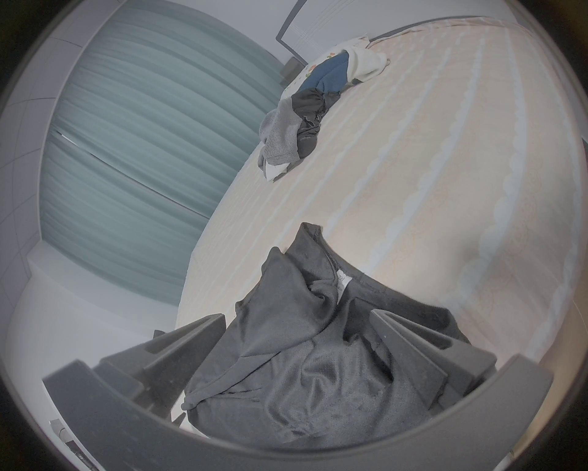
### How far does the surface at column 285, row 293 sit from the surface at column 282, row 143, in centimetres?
29.9 centimeters

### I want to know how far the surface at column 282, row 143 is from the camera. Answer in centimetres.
31.5 centimeters

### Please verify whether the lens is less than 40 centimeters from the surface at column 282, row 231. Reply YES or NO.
YES

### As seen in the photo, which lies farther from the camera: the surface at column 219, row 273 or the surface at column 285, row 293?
the surface at column 219, row 273

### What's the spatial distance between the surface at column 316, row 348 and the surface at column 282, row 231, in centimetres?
19.3 centimeters

